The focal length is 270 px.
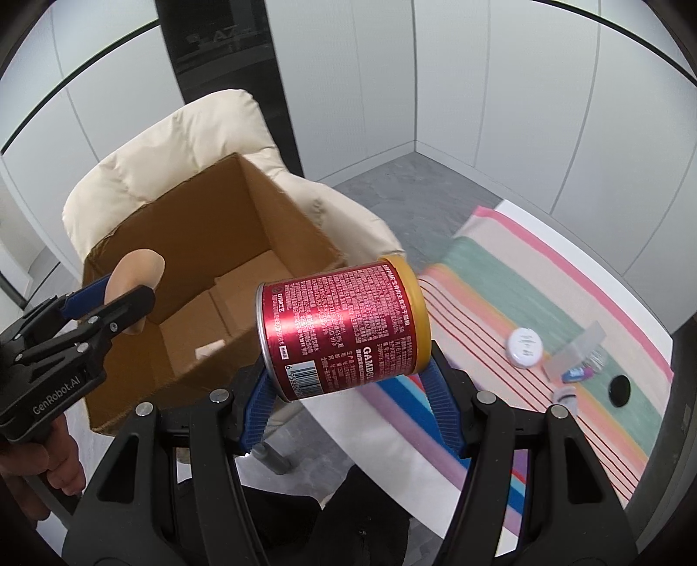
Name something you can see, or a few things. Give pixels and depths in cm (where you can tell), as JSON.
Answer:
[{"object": "clear case", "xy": [575, 348]}, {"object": "red can", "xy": [344, 329], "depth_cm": 9.1}, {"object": "cream padded chair", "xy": [174, 148], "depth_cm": 43.4}, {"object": "white round lid", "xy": [525, 347], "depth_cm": 29.0}, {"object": "striped cloth", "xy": [545, 305], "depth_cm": 33.9}, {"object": "black disc", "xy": [620, 385]}]

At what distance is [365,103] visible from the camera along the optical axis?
3.616ft

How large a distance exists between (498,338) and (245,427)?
13.80 inches

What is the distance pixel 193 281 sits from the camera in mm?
430

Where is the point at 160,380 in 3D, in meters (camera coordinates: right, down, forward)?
(-0.291, 0.163, 0.312)

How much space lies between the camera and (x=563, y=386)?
258 mm

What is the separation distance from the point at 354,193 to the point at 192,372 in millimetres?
1230

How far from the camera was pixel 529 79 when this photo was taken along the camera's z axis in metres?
0.663

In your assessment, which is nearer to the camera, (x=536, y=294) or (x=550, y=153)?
(x=536, y=294)

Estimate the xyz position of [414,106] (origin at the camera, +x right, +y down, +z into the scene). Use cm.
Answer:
(35.9, -94.4, 127.1)

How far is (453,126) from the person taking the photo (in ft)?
3.807

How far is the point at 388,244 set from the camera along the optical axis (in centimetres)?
37.2

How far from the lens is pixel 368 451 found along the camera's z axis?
0.260 meters

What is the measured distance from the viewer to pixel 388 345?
0.092 metres

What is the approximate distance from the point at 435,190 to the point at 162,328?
1.267 m

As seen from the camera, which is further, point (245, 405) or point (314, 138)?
point (314, 138)

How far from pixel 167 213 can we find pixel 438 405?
0.409m

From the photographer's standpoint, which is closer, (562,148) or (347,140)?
(562,148)
